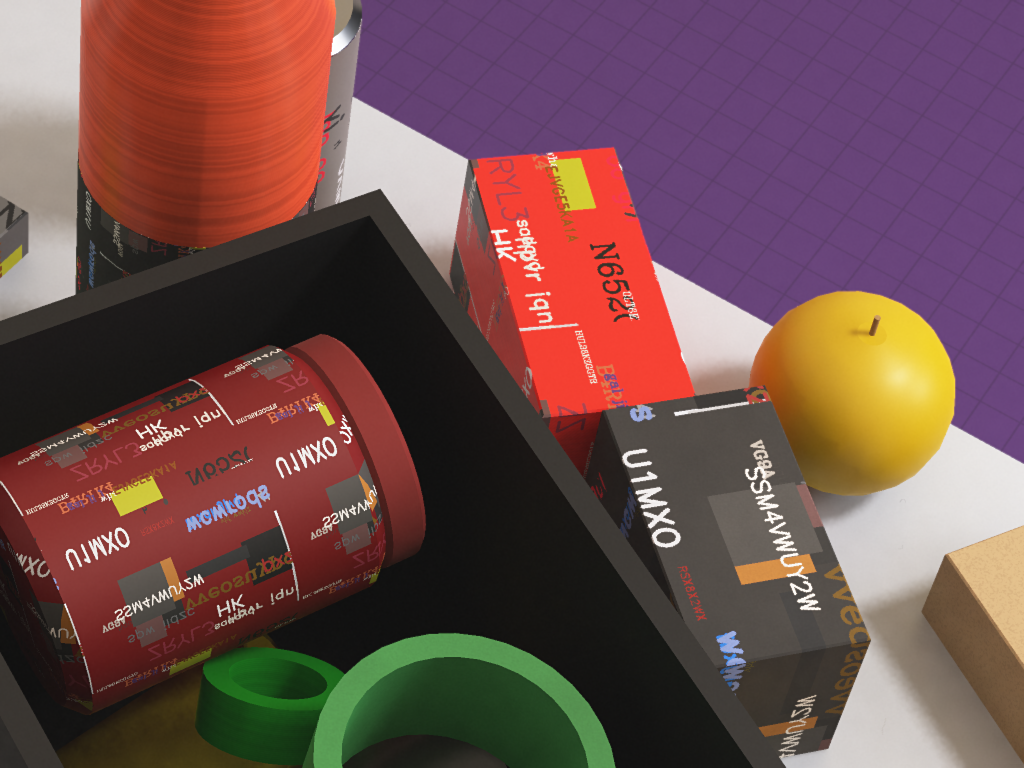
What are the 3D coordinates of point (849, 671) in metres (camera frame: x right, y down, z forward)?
(0.125, 0.107, 1.119)

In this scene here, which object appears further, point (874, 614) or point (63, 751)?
point (874, 614)

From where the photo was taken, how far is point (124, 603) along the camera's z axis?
36.33 inches

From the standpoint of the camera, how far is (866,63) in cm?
246.0

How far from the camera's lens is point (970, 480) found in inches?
49.41

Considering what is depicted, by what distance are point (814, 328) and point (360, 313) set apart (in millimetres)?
231

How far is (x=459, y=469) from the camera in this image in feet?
3.337

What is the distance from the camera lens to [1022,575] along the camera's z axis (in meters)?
1.175

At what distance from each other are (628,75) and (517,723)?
151.8cm

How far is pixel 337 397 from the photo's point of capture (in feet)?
3.142

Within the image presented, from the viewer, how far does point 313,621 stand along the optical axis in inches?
45.97

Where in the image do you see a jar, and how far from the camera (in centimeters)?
[202, 519], 93.1 centimeters

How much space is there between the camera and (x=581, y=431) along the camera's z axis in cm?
116.7

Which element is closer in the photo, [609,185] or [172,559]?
[172,559]

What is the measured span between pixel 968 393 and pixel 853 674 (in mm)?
1159

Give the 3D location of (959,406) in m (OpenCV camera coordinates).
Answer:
(0.333, 0.017, 2.247)

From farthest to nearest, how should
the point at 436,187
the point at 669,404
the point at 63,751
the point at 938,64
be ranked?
1. the point at 938,64
2. the point at 436,187
3. the point at 669,404
4. the point at 63,751

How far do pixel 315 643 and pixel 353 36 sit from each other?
9.56 inches
